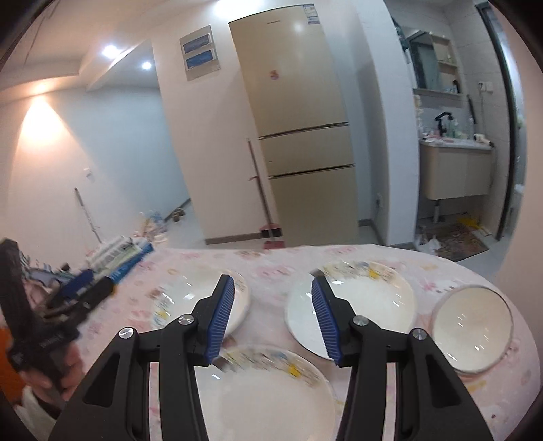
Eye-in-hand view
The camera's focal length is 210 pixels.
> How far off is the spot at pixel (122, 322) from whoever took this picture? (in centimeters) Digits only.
35.7
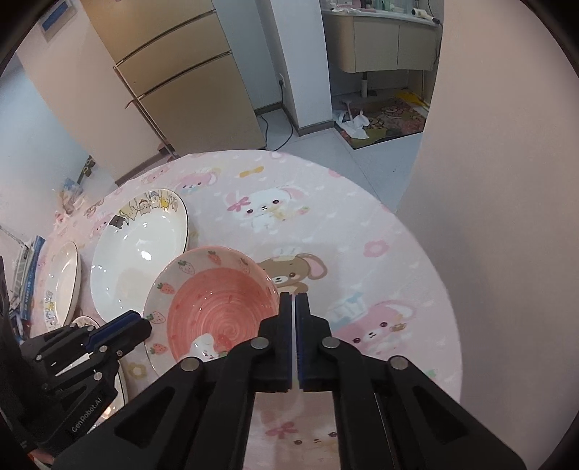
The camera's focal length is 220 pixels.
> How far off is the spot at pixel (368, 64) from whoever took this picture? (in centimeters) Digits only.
98.2
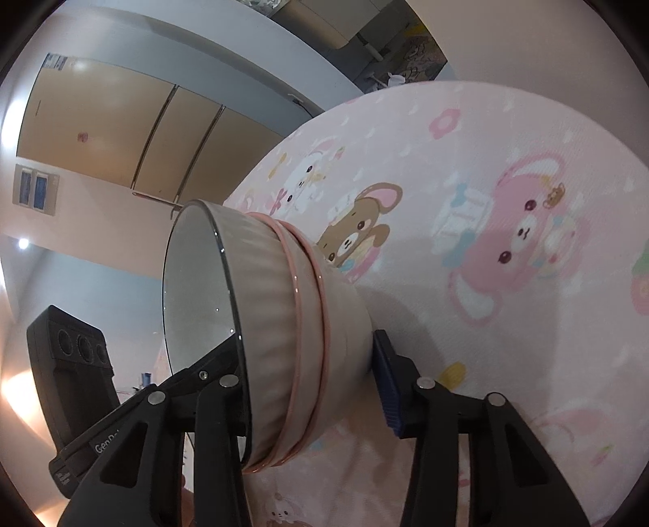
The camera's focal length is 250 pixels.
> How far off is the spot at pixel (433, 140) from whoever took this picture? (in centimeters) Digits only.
14.2
